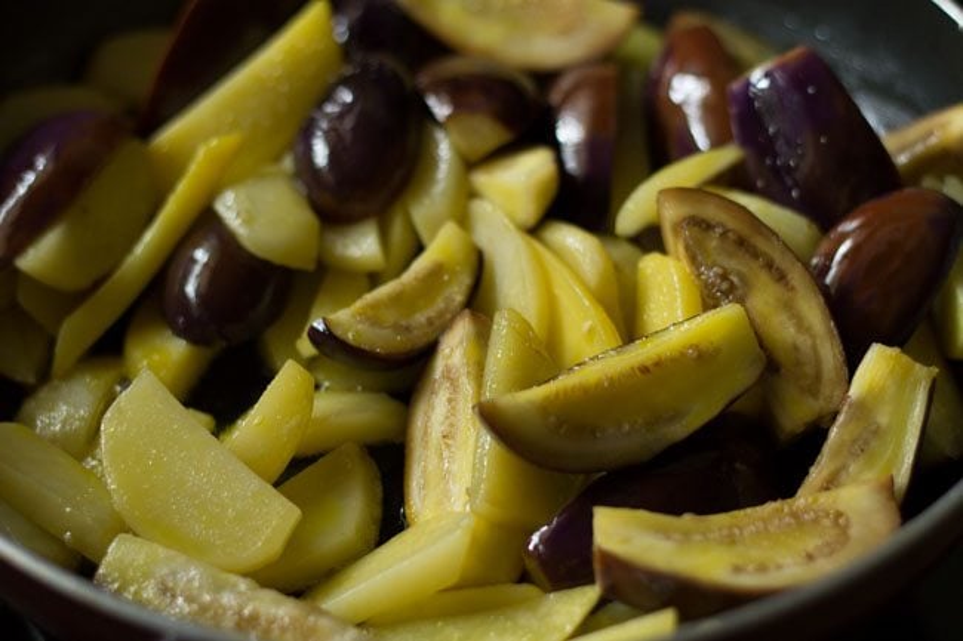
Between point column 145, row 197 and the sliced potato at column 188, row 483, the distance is 9.8cm.
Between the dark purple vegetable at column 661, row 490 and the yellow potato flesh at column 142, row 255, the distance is 13.5cm.
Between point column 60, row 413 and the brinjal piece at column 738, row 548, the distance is 15.3cm.
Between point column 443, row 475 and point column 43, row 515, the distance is 7.9cm.
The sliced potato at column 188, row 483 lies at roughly 38.5cm from the camera.
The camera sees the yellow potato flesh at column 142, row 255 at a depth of 44.2cm.
